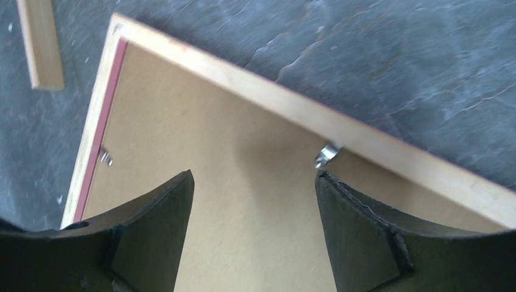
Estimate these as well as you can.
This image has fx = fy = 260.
In which direction and by how much should the end effector translate sideways to align with the small metal clip at <328, 152>?

right by 45 millimetres

What's the camera's distance to the small metal clip at <328, 152>?

roughly 157 millimetres

